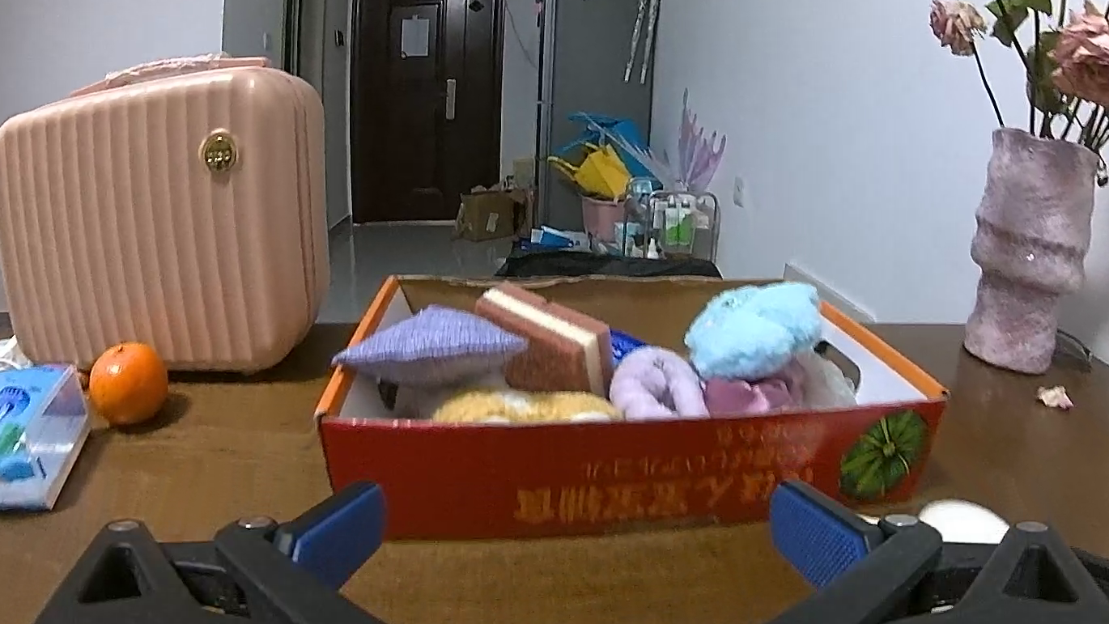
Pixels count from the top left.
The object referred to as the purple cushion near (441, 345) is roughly 3.6 in long.
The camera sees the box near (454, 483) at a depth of 10.6 in.
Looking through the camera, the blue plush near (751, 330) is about 13.5 in away.
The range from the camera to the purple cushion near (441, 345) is 11.6 in.
